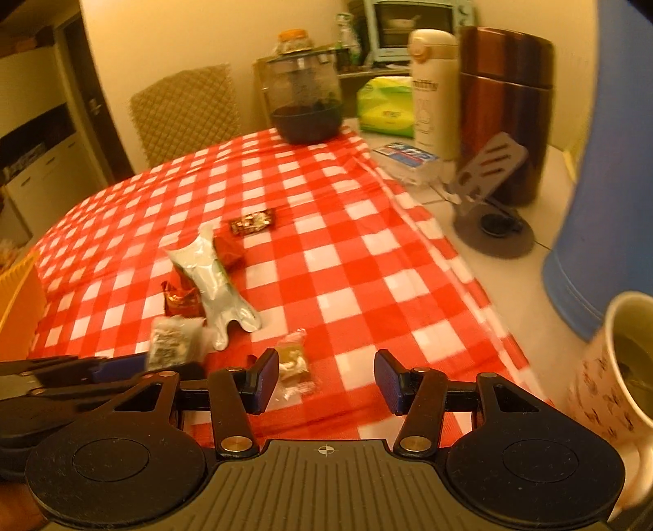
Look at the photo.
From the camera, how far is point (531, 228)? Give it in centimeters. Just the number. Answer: 26.3
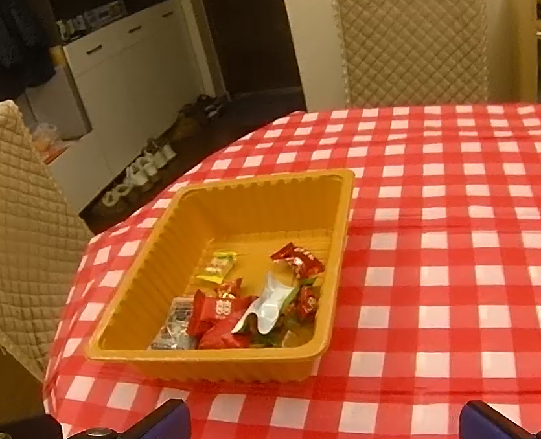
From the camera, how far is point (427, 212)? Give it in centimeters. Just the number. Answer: 54.8
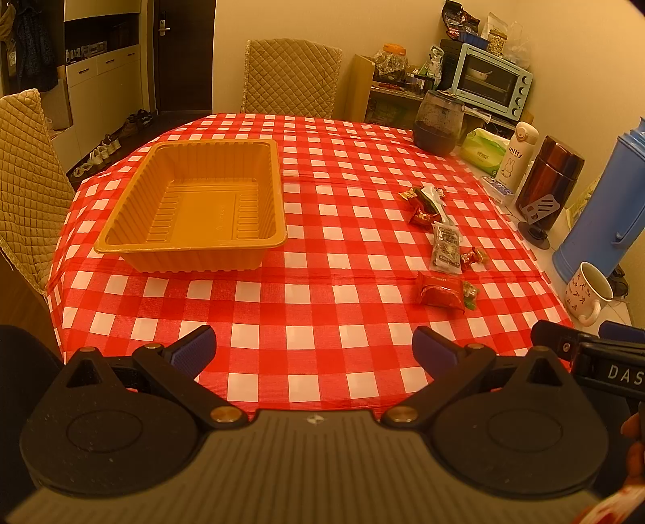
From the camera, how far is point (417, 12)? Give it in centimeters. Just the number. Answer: 112.5
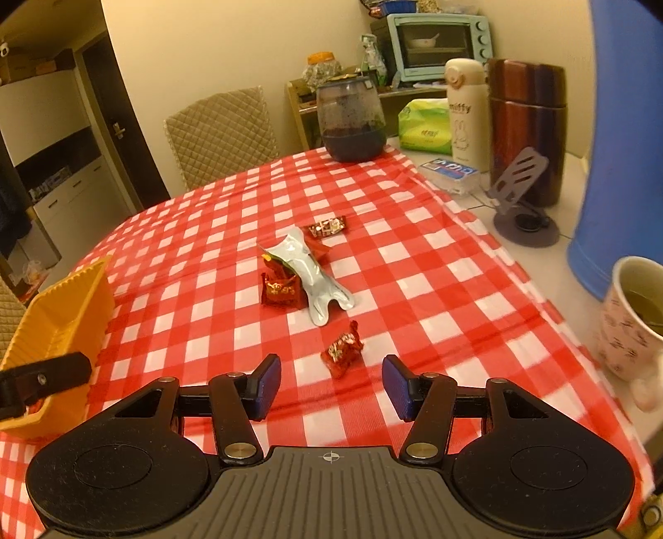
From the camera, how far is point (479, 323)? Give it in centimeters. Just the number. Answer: 23.9
